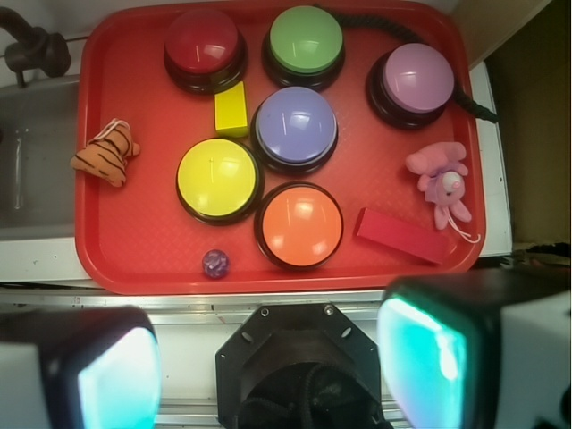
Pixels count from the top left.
> Depth of the surface at [222, 262] from the viewer? Report lengths in centimetres.
Roughly 28.3 centimeters from the viewpoint.
> Depth estimate for the surface at [179, 21], please. Report lengths in centimetres.
That's 28.3 centimeters.
> How far away from the viewer does the surface at [126, 54] sit? Report lengths in centimetres.
It's about 31.4 centimeters away.
> What depth would a depth sensor at the camera report for the surface at [111, 65]? Report lengths in centimetres.
The surface at [111, 65] sits about 31.3 centimeters away.
> Estimate the camera's range to the surface at [466, 198]. Report lengths in centimetres.
Estimated at 30.3 centimeters.
